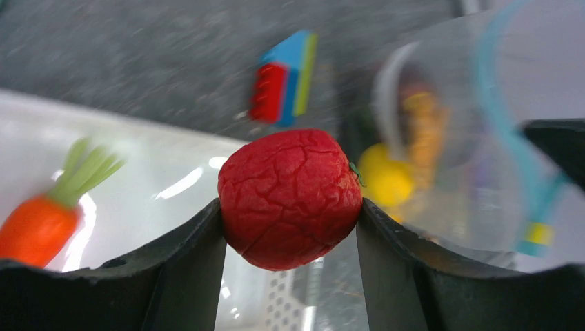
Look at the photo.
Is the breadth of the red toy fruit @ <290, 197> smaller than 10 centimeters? yep
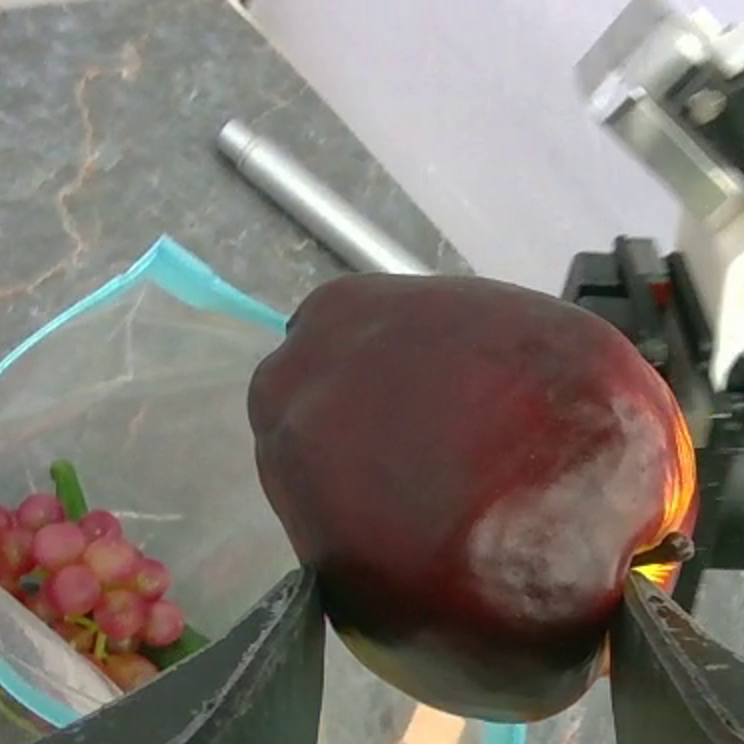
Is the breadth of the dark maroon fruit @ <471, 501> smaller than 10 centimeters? yep
